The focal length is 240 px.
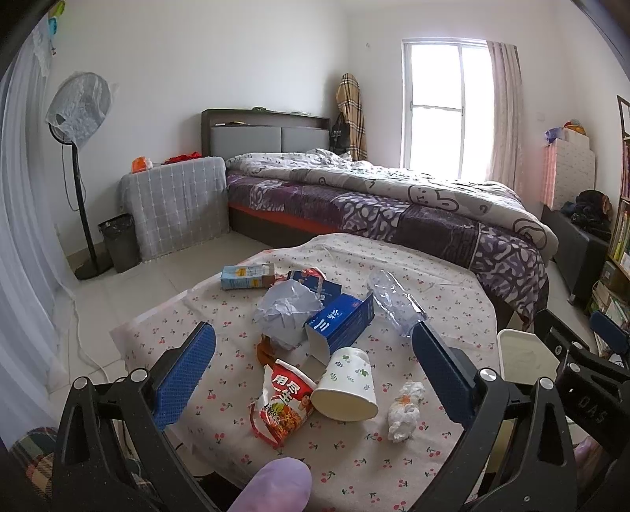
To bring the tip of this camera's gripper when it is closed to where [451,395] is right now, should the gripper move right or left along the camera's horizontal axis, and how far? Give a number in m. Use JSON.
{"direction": "right", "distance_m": 0.051}

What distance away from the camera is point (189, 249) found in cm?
133.0

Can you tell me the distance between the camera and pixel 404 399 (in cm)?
24.4

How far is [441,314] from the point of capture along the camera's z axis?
423 mm

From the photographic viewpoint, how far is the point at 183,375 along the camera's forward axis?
0.08 metres

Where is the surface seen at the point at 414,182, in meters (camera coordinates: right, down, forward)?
(0.405, -0.308, 0.903)

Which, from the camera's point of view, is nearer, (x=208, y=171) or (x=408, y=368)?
(x=408, y=368)

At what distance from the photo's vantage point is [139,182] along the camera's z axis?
1.01 m

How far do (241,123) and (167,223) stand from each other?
3.542 feet

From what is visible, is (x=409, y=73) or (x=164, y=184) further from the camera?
(x=409, y=73)

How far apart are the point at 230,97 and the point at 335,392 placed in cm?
219.6

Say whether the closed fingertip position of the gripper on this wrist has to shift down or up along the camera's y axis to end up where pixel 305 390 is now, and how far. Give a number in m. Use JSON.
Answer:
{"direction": "down", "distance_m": 0.116}

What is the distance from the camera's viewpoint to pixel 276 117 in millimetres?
1985

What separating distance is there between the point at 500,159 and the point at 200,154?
2.79 meters

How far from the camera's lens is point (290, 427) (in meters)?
0.21

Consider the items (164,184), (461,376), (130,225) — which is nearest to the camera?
(461,376)

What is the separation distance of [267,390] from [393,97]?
10.246ft

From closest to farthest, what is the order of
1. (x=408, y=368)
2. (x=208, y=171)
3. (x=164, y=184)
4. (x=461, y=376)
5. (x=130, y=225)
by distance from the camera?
1. (x=461, y=376)
2. (x=408, y=368)
3. (x=130, y=225)
4. (x=164, y=184)
5. (x=208, y=171)

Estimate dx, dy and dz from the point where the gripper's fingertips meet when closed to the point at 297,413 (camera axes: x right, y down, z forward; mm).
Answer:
(-19, 134, 94)

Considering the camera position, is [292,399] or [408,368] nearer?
[292,399]

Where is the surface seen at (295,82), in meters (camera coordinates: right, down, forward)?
(-0.205, -1.828, 2.041)

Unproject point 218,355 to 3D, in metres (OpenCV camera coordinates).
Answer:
(-0.149, 0.151, 0.334)

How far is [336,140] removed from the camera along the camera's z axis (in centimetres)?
251.4

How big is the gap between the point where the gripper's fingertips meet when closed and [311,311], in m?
0.22

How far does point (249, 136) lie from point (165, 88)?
2.767ft

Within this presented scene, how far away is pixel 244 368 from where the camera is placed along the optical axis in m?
0.32

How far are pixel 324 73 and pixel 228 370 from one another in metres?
3.05
